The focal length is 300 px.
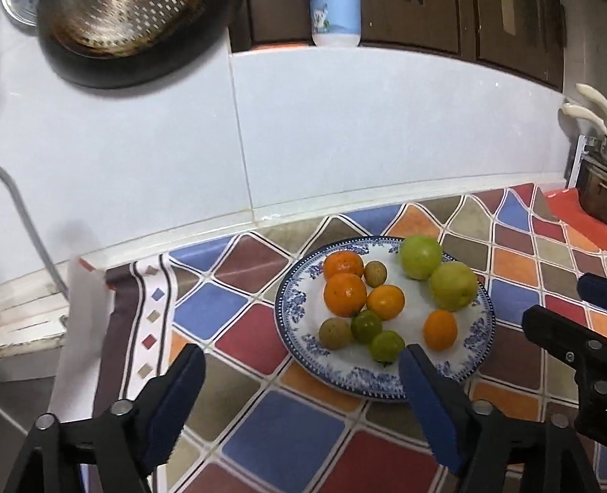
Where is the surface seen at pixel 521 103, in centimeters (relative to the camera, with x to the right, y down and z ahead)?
(38.1, -26.0, 37.4)

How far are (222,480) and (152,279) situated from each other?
0.809ft

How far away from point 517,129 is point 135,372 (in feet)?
2.156

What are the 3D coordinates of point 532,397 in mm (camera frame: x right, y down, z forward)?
(197, 124, 173)

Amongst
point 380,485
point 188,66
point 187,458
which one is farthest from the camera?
point 188,66

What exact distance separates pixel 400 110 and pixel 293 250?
0.743ft

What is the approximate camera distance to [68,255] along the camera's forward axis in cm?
30.2

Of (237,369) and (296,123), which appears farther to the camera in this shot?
(296,123)

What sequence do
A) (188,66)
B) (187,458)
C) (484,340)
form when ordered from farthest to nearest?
(188,66) → (484,340) → (187,458)

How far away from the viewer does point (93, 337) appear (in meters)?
0.248

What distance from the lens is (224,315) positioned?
29.2 centimetres

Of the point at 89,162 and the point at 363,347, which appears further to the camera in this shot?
the point at 89,162

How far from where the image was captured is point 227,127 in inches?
11.69

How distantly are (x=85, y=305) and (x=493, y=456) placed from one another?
1.123 ft

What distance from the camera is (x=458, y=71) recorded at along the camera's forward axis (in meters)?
0.324

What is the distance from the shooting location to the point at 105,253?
1.049 ft

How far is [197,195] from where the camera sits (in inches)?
12.88

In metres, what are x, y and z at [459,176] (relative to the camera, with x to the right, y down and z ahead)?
(0.248, -0.115, 0.419)

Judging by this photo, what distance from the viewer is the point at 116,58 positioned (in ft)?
0.633

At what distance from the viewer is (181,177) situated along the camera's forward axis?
310 millimetres

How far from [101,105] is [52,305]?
28.3 cm

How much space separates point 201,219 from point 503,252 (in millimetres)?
402

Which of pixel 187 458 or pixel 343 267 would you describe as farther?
pixel 343 267
